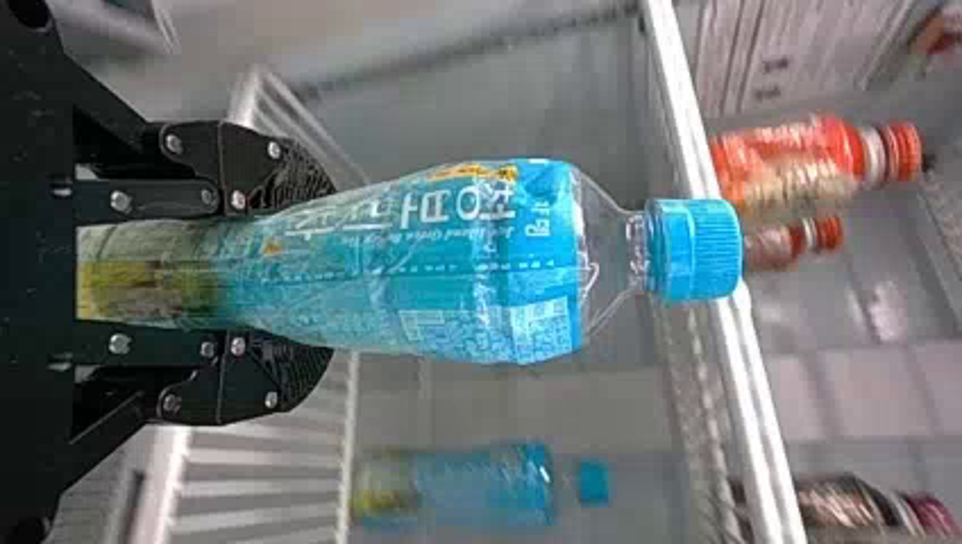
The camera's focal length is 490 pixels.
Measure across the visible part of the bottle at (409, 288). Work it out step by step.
True span ≈ 4.3 cm
Endpoints: (409, 175), (409, 352)
Span in pixels = 352 - 175 = 177 px
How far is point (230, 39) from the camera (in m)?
0.350
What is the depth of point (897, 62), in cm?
39.1
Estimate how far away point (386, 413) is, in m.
0.581
